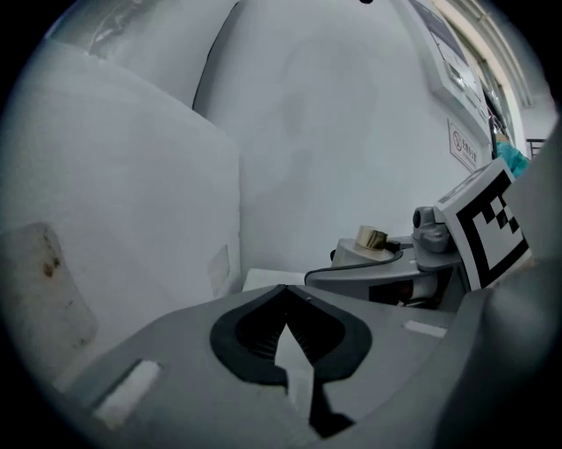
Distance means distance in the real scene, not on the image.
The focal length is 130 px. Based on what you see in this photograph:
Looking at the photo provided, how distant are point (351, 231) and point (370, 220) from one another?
4.6 centimetres

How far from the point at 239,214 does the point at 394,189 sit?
1.022 ft

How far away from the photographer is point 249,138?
0.20 m

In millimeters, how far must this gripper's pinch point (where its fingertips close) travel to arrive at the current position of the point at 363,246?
79

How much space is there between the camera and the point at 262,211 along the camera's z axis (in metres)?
0.23

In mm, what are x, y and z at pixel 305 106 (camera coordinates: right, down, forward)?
(40, -202, 184)

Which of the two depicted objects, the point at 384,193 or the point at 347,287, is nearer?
the point at 347,287

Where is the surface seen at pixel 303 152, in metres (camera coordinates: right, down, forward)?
(0.036, -0.120, 0.207)

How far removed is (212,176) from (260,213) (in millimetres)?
114

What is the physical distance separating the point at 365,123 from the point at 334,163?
0.355 ft

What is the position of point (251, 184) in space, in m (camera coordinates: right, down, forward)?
(-0.053, -0.066, 0.221)

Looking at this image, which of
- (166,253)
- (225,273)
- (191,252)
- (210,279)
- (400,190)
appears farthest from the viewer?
(400,190)

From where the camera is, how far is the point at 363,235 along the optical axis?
0.12 meters

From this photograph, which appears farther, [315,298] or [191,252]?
[191,252]

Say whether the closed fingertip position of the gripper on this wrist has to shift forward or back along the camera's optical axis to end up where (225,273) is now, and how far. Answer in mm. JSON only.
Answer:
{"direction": "forward", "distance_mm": 70}

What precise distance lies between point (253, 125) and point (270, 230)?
0.618 feet

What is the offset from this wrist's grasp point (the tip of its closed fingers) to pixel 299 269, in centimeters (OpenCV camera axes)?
(2.8, 4.4, 15.4)

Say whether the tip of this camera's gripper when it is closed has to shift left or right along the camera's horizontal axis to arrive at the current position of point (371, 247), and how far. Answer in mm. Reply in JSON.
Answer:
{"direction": "right", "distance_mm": 79}

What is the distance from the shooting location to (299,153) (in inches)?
8.18

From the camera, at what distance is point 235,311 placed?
0.202ft

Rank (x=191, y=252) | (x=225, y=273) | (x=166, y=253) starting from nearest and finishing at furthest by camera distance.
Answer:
(x=166, y=253), (x=191, y=252), (x=225, y=273)

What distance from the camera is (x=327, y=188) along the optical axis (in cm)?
22.3

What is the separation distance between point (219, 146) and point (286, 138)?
116mm

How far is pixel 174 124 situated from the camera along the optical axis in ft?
0.22

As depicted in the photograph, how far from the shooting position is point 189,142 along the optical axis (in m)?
0.09

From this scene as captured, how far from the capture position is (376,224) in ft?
0.79
